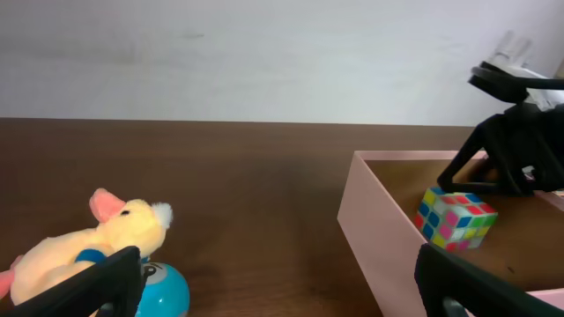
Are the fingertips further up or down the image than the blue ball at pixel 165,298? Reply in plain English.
In the image, the fingertips appear further up.
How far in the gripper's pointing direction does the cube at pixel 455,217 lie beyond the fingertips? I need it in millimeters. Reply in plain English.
The approach depth from the fingertips to the cube at pixel 455,217 is about 193 millimeters.
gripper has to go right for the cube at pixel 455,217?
Yes.
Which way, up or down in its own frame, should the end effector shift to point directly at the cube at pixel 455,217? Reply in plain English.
In gripper coordinates, the vertical direction toward the cube at pixel 455,217 is down.
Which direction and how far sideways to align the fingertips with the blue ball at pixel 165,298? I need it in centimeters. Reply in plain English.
The off-center distance of the blue ball at pixel 165,298 from the gripper centerline is 8.6 centimeters left.
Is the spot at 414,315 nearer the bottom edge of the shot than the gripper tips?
Yes.
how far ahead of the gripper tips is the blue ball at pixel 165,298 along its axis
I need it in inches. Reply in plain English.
Ignoring sideways offset, the blue ball at pixel 165,298 is ahead of the fingertips along the gripper's pointing direction by 2.8 inches.
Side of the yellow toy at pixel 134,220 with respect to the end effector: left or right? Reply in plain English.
For alignment with the yellow toy at pixel 134,220, the direction of travel is left.
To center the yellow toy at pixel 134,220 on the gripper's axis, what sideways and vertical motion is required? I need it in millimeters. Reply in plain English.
The in-plane displacement from the gripper axis to the yellow toy at pixel 134,220 amounts to 124 millimeters left and 79 millimeters down.
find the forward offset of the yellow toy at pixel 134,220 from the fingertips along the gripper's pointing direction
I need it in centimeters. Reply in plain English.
Along the tool axis, the yellow toy at pixel 134,220 sits beyond the tool tip by 12.0 centimeters.
